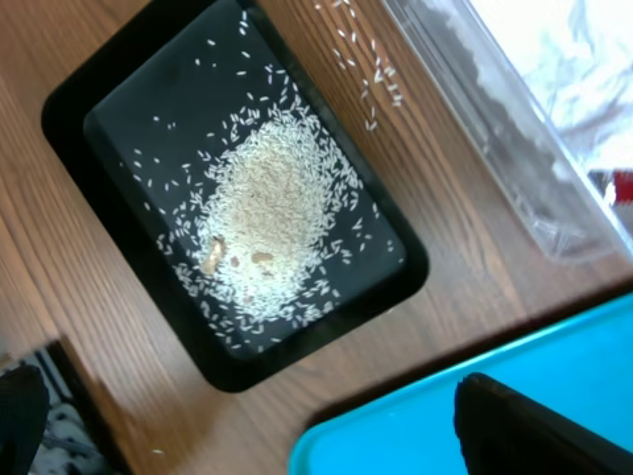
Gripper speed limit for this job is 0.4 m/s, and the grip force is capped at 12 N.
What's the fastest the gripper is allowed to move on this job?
0.4 m/s

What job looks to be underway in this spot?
It looks like pale grains are being handled, perhaps scooped or sorted, in a tray.

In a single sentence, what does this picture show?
It is a view from above of a wooden surface with a pile of small pale grains in a tray, a clear plastic container and a bright blue object nearby.

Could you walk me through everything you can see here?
A black tray holding a pile of small pale grains, with a few brownish pieces among them, sits on a wooden surface. More grains are scattered on the wood near a clear plastic container at the upper right. A bright blue object is at the lower right, and dark shapes poke in at the bottom corners.

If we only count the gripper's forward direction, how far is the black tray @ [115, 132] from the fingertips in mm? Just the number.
290

